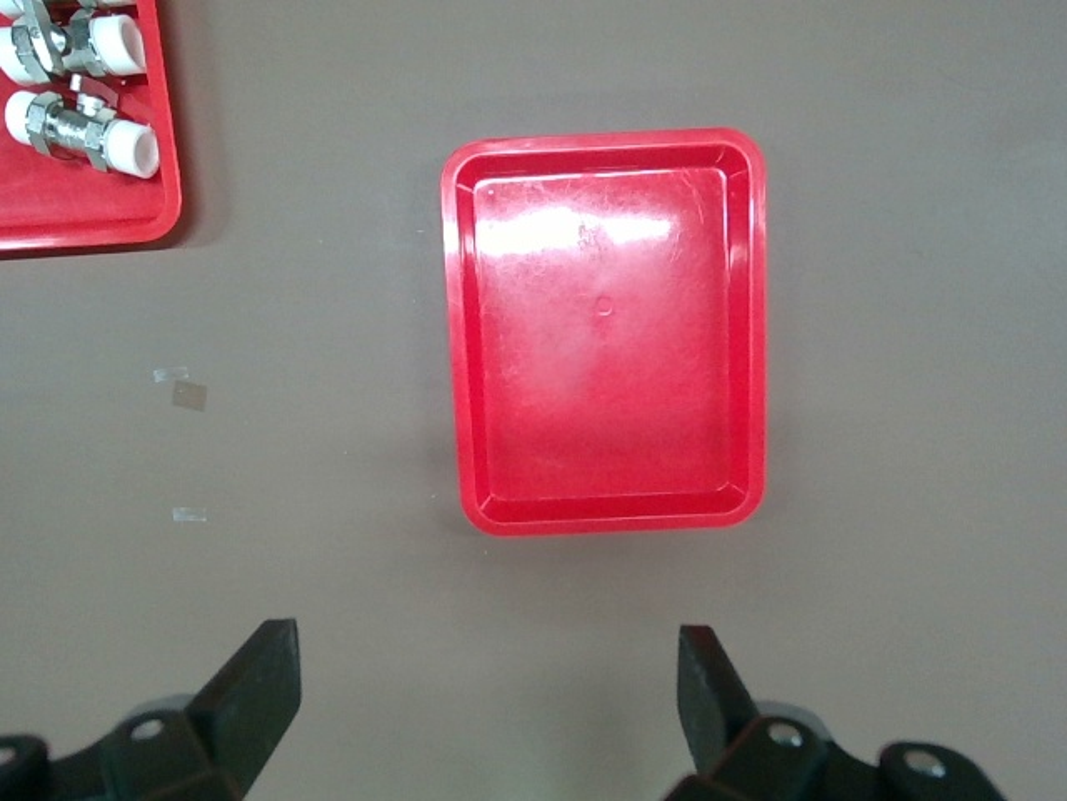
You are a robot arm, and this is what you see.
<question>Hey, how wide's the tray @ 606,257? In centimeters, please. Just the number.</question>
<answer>26</answer>
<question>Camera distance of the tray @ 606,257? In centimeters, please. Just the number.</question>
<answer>55</answer>
